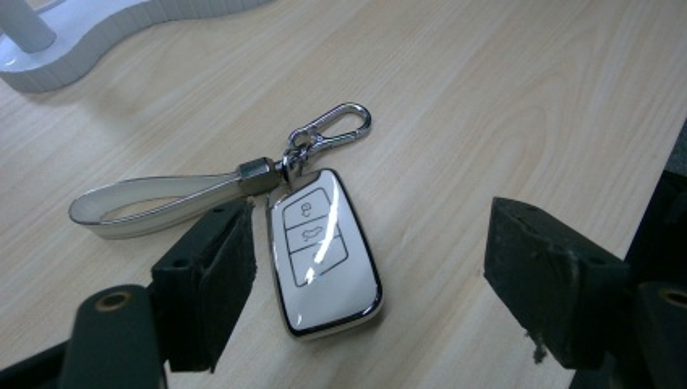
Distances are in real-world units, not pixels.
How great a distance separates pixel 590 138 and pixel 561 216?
0.165 feet

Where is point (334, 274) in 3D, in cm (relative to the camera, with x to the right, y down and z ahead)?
(-0.3, 3.0, 13.3)

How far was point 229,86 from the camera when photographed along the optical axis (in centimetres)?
20.2

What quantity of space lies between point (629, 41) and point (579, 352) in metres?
0.22

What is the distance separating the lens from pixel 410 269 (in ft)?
0.49

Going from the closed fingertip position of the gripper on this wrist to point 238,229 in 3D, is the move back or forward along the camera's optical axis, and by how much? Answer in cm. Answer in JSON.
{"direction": "back", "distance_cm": 2.6}

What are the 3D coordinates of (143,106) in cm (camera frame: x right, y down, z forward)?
(-11.3, -5.0, 19.8)

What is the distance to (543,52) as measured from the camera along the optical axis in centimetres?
20.6

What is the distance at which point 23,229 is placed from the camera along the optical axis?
0.16m

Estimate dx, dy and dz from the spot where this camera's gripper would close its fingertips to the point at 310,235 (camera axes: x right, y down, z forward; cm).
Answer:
(-2.3, 0.9, 2.7)

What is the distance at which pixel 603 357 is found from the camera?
0.07 meters

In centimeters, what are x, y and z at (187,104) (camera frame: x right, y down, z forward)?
(-8.8, -5.1, 19.7)

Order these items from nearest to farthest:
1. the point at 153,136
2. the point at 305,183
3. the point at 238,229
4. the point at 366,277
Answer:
the point at 238,229
the point at 366,277
the point at 305,183
the point at 153,136

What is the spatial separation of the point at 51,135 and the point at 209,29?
0.361ft

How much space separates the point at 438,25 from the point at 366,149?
0.10 metres

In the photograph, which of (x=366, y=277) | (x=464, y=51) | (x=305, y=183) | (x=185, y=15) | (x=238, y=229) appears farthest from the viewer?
(x=185, y=15)

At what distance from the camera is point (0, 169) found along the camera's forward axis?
181 millimetres

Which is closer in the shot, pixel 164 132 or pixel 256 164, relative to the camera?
pixel 256 164

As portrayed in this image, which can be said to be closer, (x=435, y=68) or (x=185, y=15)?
(x=435, y=68)

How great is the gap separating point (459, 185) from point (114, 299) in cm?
14.3

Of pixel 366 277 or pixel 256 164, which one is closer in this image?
pixel 366 277

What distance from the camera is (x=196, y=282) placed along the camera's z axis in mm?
66

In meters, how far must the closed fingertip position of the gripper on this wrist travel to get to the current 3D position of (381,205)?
0.05

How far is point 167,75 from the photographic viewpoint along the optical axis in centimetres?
20.8

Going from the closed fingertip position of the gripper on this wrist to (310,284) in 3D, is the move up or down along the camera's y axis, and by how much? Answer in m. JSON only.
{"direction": "down", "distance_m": 0.026}

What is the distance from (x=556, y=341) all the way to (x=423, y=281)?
7.7cm

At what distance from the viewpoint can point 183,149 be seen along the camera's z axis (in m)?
0.18
